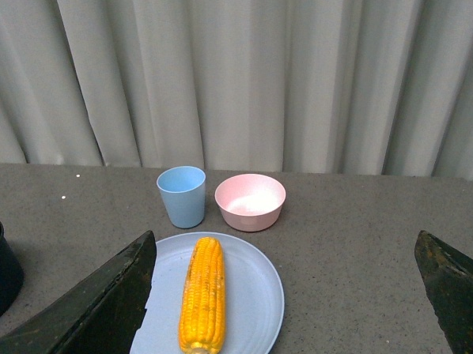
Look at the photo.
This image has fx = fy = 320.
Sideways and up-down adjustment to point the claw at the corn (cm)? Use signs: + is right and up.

[-6.3, -23.4]

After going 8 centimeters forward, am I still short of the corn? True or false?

True

